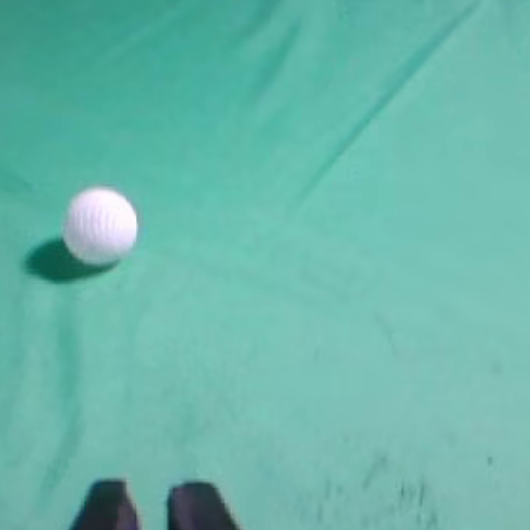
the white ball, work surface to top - 4 cm.
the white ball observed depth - 49 cm.
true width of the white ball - 4 cm.
